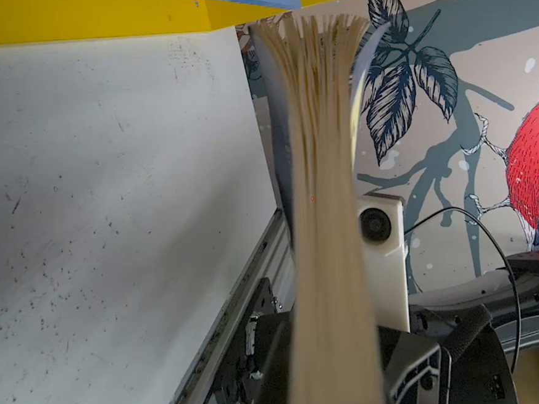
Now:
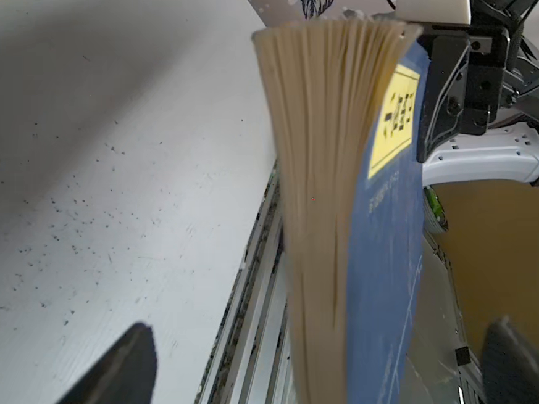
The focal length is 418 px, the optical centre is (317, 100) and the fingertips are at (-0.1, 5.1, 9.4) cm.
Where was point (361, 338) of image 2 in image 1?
out of view
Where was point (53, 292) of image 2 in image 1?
[7, 368]
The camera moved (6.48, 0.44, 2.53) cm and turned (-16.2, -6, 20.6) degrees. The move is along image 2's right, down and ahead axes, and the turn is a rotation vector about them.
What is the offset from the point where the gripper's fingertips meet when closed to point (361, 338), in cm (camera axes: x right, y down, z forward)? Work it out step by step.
Same point in image 1: out of view, so can't triangulate
Depth ~ 10.9 cm
Right of the camera ~ 1.1 cm
Down from the camera ~ 5.8 cm
From the fingertips = (right, down, depth) - fingertips = (1.1, 5.8, 10.9) - (-0.1, 5.1, 9.4) = (1.2, 0.7, 1.5) cm
Would the fingertips close on that exact spot? maybe
